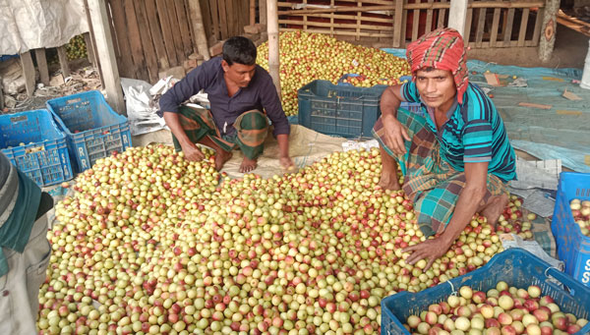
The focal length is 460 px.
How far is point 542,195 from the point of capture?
3.83 metres

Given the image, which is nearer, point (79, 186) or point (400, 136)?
point (400, 136)

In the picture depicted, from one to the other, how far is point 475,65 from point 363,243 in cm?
565

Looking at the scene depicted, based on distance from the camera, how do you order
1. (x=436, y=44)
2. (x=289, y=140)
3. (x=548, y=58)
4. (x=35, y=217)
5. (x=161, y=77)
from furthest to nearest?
(x=548, y=58), (x=161, y=77), (x=289, y=140), (x=436, y=44), (x=35, y=217)

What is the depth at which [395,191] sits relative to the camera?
3.80 meters

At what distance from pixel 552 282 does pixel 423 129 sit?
4.95 feet

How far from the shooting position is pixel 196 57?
7.06 metres

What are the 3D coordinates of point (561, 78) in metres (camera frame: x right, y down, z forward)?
(4.01, -1.35, 6.88)

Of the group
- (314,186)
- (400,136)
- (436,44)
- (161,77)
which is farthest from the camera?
(161,77)

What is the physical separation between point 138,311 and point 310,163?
2.40 metres

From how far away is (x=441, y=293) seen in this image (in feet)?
7.60

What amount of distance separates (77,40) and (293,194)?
4.33 metres

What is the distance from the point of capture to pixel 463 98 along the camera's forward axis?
2.73 metres

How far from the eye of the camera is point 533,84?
6.67 meters

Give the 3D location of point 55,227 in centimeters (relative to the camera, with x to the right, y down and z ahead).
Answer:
(-179, 45, 341)

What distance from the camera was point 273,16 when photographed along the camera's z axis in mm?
4820

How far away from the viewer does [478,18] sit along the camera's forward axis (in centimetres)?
866

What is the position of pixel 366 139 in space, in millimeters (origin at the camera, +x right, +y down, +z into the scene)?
(797, -308, 5113)

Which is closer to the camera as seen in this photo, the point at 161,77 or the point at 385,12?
the point at 161,77

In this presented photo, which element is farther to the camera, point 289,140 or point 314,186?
point 289,140

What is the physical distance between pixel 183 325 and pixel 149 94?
12.2 ft

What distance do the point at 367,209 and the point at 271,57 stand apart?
88.0 inches

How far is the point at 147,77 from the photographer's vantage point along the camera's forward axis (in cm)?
649
